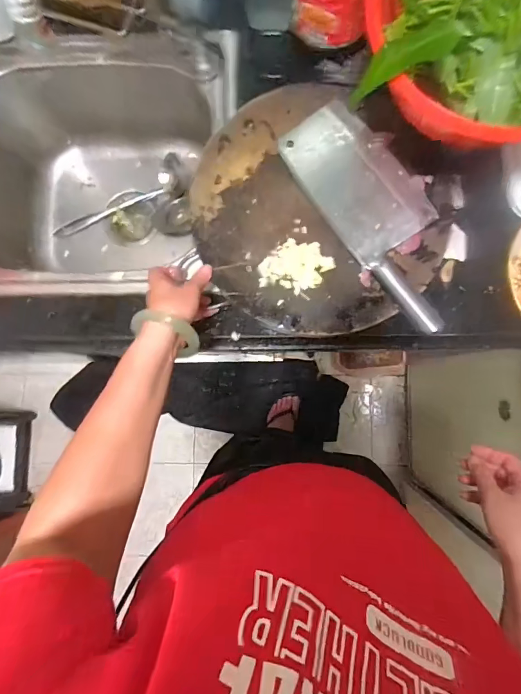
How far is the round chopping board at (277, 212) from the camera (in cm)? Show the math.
Endpoints: (190, 205), (450, 205)
Physical span ≈ 33.6 cm
Apparent span = 450 − 190 = 260 px
Focal length ≈ 380 px
Distance from the camera = focal length × physical span ÷ apparent span = 380 × 33.6 ÷ 260 = 49.1 cm
